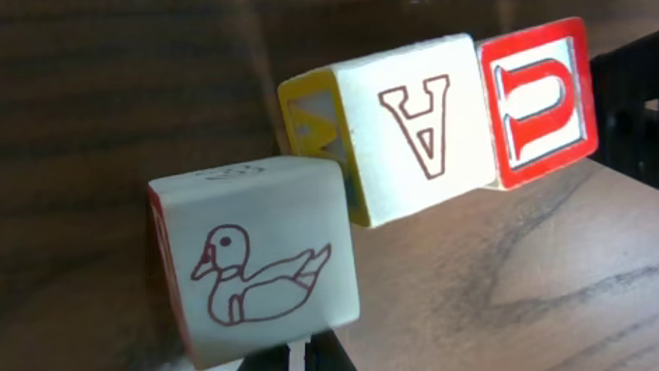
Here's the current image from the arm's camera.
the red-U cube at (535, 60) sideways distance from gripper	Right by 5cm
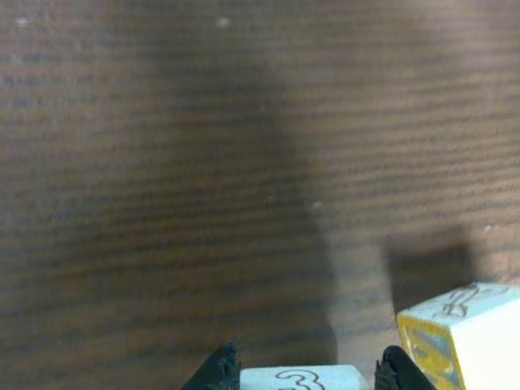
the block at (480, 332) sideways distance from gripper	Right by 4cm
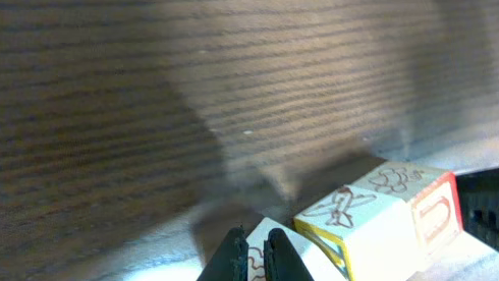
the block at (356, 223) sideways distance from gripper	Right by 3cm
